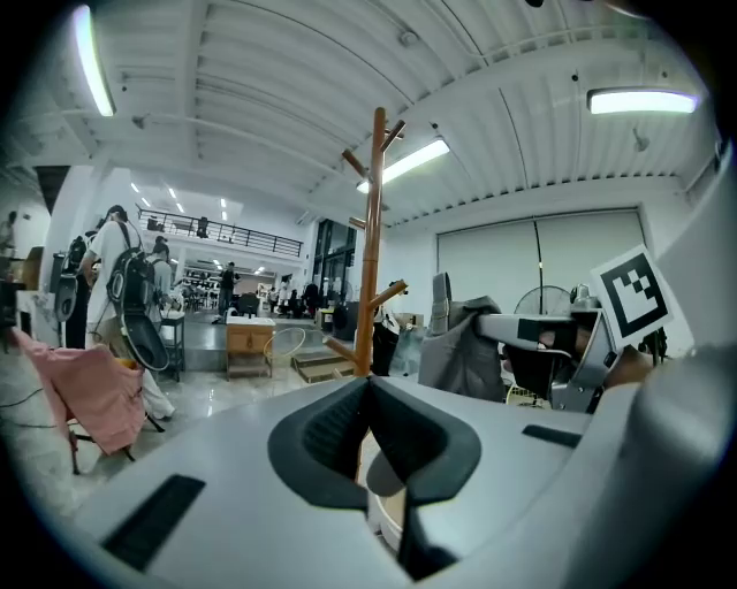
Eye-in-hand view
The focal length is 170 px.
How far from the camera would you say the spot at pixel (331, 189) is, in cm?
about 272.6 cm
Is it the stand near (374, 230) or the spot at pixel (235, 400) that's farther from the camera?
the spot at pixel (235, 400)
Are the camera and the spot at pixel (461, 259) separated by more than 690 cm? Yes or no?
no
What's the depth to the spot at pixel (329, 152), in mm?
about 1924 mm
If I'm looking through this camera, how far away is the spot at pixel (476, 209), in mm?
about 2740 mm
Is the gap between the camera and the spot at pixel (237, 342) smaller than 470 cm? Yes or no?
yes
